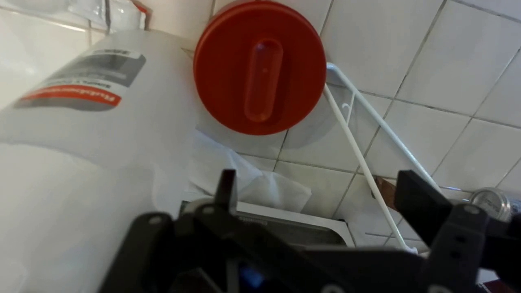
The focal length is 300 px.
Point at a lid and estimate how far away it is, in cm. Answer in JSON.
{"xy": [259, 58], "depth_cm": 24.8}
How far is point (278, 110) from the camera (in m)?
0.283
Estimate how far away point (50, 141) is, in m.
0.130
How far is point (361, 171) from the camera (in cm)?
40.8
